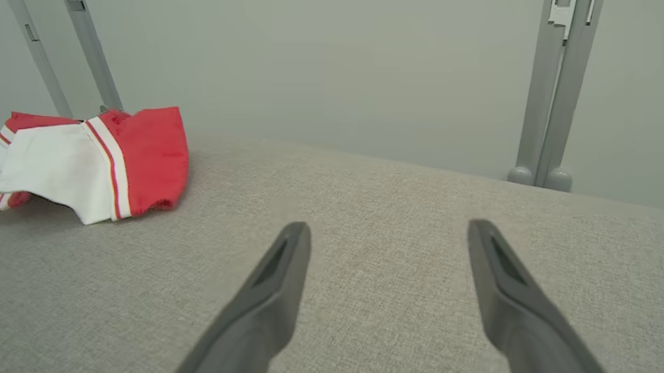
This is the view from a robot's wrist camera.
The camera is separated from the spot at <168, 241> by 306 millimetres.
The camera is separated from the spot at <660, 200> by 554 millimetres.
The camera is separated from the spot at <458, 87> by 630 millimetres.
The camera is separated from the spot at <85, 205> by 338 millimetres.
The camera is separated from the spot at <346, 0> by 656 millimetres.
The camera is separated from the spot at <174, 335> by 227 millimetres.
